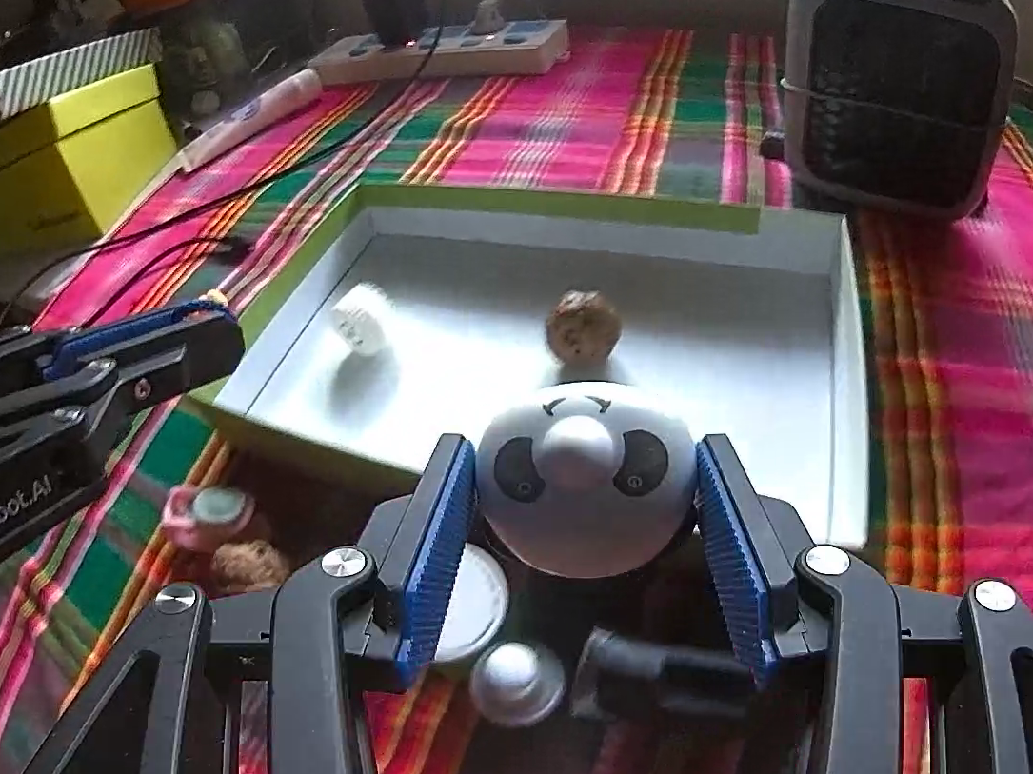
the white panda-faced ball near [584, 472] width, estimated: 1.7 inches.
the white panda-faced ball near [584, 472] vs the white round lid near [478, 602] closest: The white panda-faced ball.
